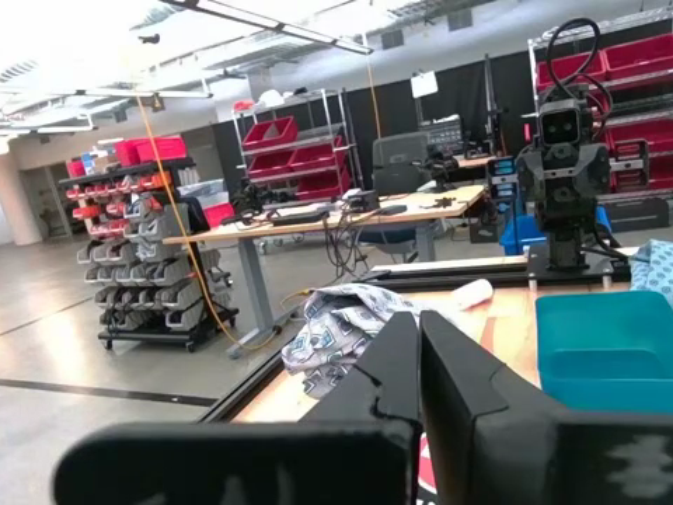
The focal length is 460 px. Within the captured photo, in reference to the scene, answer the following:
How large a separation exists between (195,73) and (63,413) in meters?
4.163

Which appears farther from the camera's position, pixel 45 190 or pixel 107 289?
pixel 45 190

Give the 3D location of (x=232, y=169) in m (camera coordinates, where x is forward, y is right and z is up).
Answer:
(5.483, -1.223, 0.988)

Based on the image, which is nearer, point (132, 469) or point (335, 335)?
point (132, 469)

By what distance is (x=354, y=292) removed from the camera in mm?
485

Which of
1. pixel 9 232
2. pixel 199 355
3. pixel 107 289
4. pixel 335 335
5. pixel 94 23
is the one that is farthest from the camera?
pixel 9 232

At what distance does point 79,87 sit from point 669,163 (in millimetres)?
5899

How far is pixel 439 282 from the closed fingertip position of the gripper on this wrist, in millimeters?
697

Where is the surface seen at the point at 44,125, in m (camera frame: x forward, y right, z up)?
(5.638, -3.471, 1.513)

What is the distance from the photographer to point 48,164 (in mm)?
5857

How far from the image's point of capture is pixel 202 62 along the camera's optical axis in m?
5.359

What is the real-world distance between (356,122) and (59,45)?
3102mm

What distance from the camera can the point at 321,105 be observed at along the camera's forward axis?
16.366ft

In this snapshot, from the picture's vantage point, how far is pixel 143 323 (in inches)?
125.47

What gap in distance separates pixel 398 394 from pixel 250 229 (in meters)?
2.430

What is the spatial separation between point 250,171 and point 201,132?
0.991 metres

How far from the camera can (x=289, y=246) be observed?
515.0 centimetres

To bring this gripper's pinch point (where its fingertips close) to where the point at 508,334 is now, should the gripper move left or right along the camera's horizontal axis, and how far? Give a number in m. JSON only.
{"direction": "right", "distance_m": 0.205}

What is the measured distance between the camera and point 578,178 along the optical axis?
506mm

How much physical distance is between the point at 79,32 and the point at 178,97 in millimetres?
1143

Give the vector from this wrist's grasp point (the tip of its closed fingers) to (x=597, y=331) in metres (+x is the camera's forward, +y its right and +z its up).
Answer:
(0.373, 0.273, -0.068)

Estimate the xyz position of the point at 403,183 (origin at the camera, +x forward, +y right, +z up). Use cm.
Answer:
(296.5, 44.3, 45.5)

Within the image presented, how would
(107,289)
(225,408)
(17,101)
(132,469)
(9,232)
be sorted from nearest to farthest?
(132,469) → (225,408) → (107,289) → (17,101) → (9,232)

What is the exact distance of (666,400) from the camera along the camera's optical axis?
0.313 m

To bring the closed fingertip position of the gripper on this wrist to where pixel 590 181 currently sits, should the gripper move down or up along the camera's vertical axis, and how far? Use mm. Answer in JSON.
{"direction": "up", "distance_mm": 103}

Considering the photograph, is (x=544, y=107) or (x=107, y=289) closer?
(x=544, y=107)

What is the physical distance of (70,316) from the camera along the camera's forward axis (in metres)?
4.323
